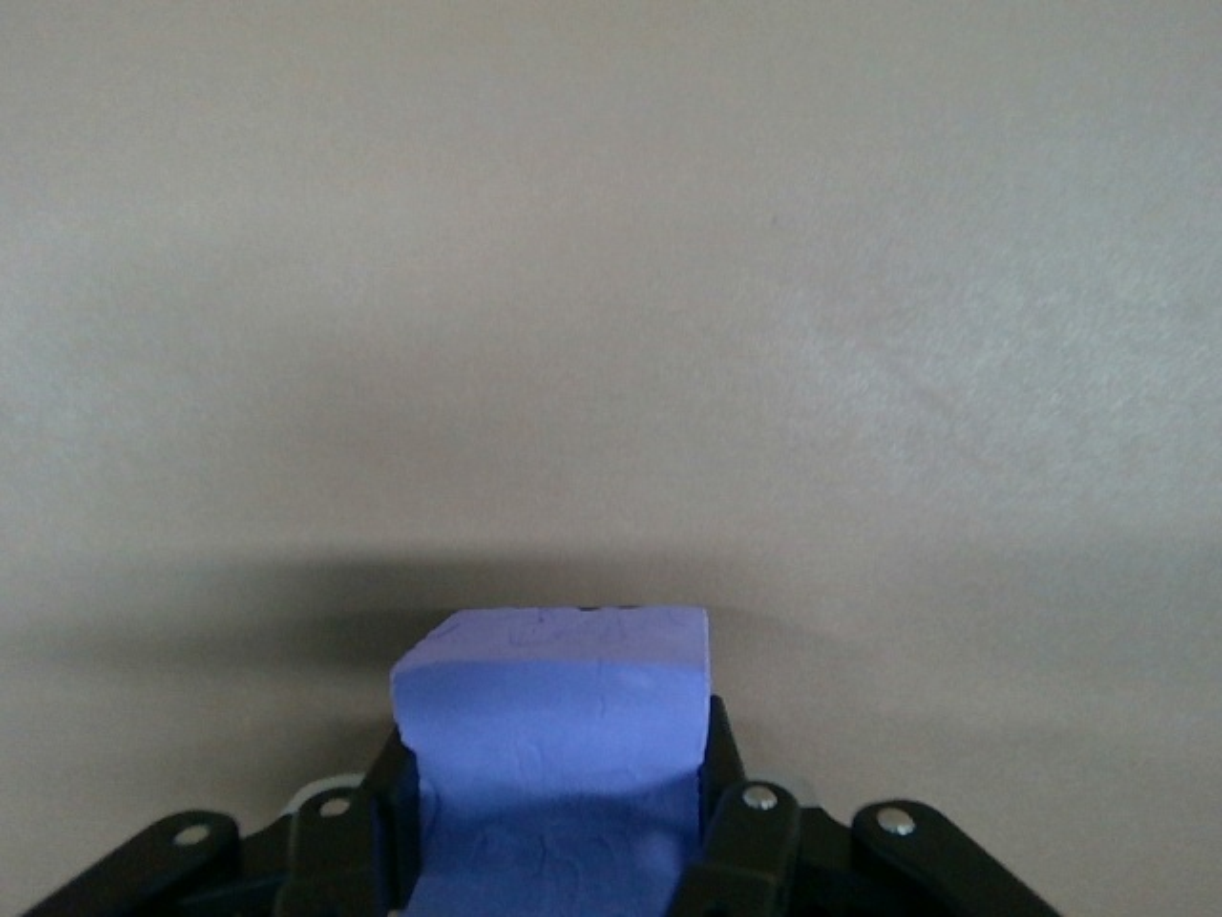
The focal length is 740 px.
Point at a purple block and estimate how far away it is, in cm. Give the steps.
Location: (554, 725)
Edges: (419, 762), (701, 762)
Size in the image = 701 - 419 = 282 px
True size ≈ 5.1 cm
Distance from the camera = focal length · true size / size in the image = 740 · 5.1 / 282 = 13.4 cm
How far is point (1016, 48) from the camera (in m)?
0.19
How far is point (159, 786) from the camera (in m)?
0.22
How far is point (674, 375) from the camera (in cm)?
19.8
